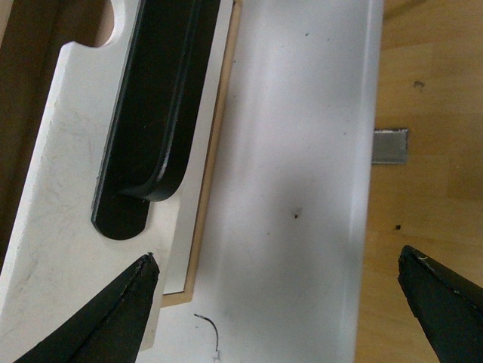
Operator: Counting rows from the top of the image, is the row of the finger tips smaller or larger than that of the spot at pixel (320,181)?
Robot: larger
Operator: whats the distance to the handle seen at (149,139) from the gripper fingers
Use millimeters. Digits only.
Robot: 79
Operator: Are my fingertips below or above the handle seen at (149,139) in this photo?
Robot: below
